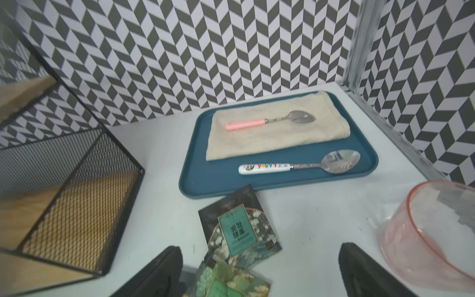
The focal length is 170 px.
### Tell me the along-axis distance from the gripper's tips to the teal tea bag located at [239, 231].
around 86 mm

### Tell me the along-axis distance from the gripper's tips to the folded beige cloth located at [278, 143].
around 220 mm

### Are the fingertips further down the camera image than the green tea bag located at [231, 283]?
no

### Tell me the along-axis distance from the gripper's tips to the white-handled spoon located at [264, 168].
around 172 mm

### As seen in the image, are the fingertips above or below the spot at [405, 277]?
above

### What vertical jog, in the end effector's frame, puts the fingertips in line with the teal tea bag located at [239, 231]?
90 mm down

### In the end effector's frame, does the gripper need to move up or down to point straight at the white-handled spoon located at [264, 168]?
down

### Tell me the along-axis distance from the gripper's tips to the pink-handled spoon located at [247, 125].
around 280 mm

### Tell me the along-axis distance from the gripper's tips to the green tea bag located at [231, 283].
around 37 mm

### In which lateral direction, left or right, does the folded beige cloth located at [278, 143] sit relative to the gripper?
right

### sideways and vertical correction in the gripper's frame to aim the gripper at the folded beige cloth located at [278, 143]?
55 mm to the right, 35 mm down

